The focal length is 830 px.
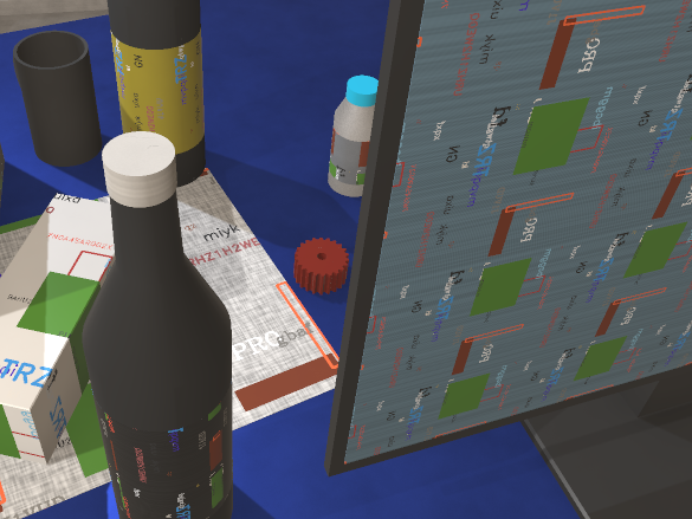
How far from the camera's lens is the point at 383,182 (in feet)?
1.10

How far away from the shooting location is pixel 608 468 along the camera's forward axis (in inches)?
23.48

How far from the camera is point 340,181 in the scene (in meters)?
0.78

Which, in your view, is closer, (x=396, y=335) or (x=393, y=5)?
(x=393, y=5)

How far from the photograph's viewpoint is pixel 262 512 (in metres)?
0.56

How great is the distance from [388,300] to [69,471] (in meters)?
0.30

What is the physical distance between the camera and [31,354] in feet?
1.79

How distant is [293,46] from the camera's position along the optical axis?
972mm

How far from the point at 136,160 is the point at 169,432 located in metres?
0.16

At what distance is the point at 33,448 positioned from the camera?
21.66 inches

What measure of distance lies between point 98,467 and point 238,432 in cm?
10.0

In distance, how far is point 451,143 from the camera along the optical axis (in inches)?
13.11

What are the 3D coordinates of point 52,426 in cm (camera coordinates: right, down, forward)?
(-20.2, 11.5, 55.9)

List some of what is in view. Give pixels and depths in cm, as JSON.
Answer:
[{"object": "box", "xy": [30, 338], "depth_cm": 55.5}, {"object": "gear", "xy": [321, 265], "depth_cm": 69.2}, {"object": "bottle", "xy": [160, 358], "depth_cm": 38.9}]

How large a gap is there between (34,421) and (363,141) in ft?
1.23

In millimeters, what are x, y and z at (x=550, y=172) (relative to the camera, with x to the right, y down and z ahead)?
(90, -39, 369)
